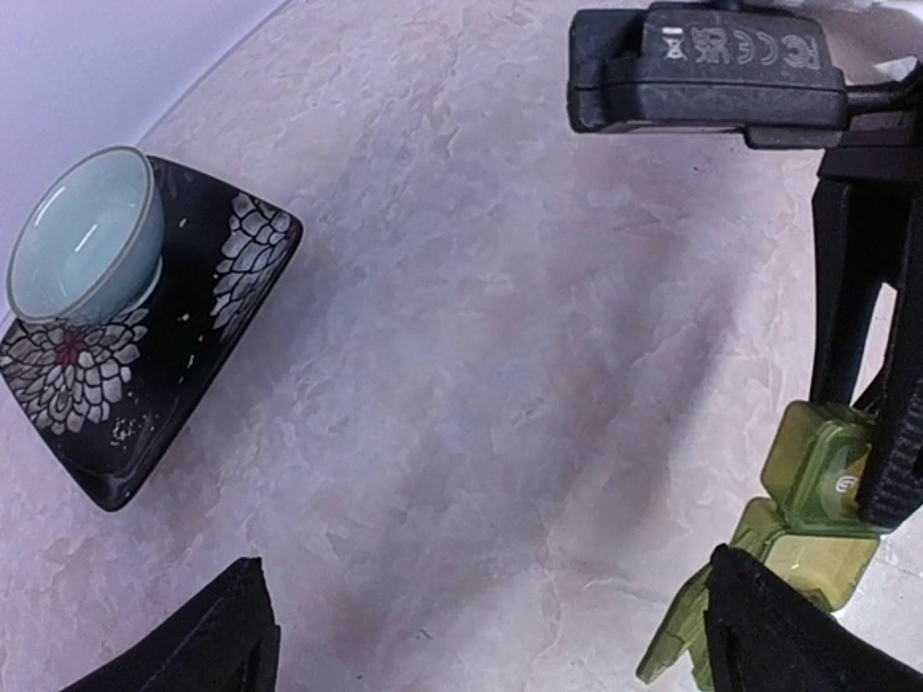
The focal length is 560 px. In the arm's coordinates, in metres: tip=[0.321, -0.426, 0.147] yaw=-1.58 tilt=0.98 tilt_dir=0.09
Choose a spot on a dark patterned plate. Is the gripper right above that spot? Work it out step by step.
Dark patterned plate: pixel (110, 390)
Spot straight below the gripper: (537, 594)
Error right in the image ≈ -0.241 m
Error up in the image ≈ 0.099 m
Image right, in the arm's axes = (cos(yaw), sin(yaw)) = (cos(-1.58), sin(-1.58)) = (-0.009, -1.000)
Image up, in the arm's axes = (-sin(yaw), cos(yaw)) = (1.000, -0.009)
Move = error right × image right + error up × image up = -0.241 × (-0.009, -1.000) + 0.099 × (1.000, -0.009) = (0.101, 0.240) m
New position = tip + move = (0.321, -0.426) + (0.101, 0.240) = (0.422, -0.186) m
Distance to move = √(0.101² + 0.240²) = 0.260 m
Lined up (within 0.02 m)? 0.260 ≥ 0.02, so no
